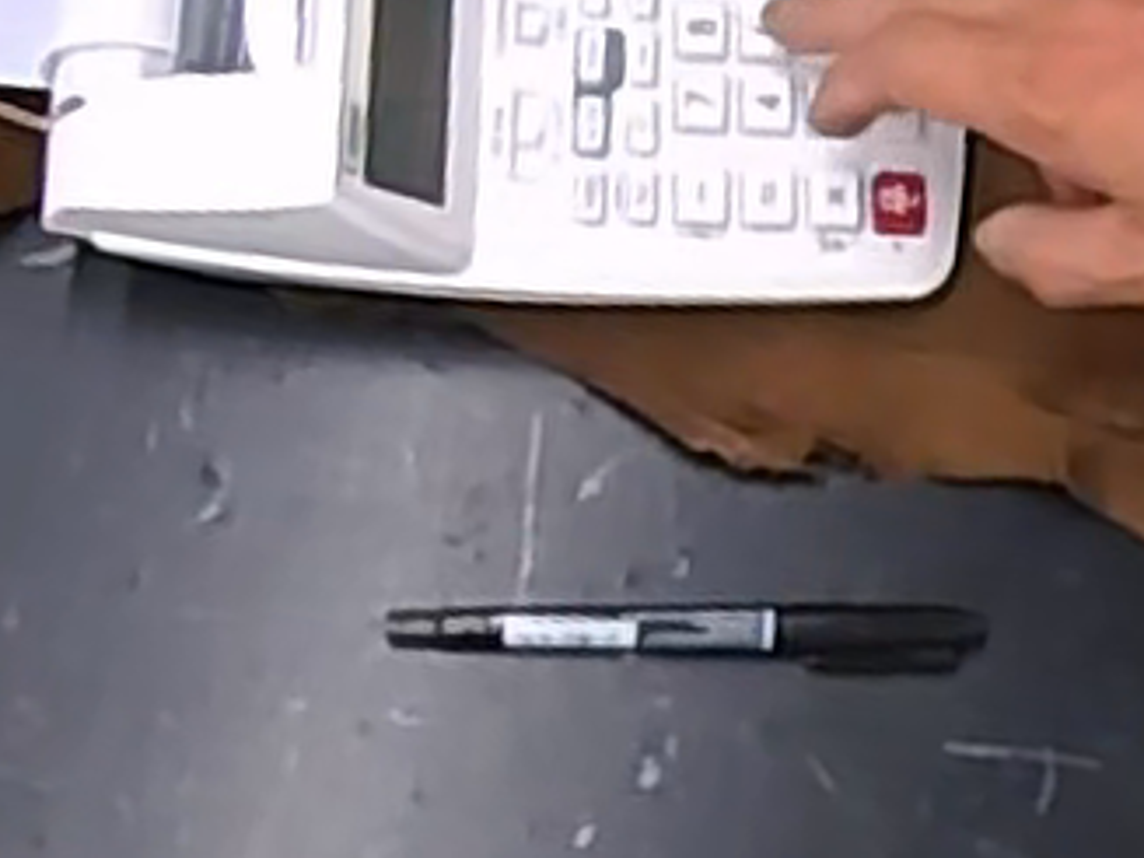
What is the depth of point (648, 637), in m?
0.541
